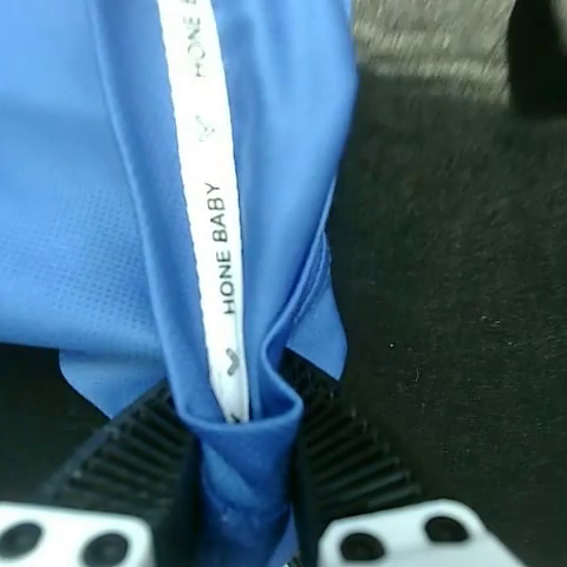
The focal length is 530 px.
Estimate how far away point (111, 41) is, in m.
0.122
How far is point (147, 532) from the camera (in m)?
0.075
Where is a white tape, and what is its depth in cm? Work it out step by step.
Pixel: (204, 177)
Edge pixels: (187, 213), (238, 206)
Span in the image = √((238 − 187)² + (213 − 206)²) = 51 px
True span ≈ 1.1 cm
Distance from the camera = focal length × true span / span in the image = 530 × 1.1 / 51 = 11.4 cm
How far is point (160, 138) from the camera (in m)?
0.121
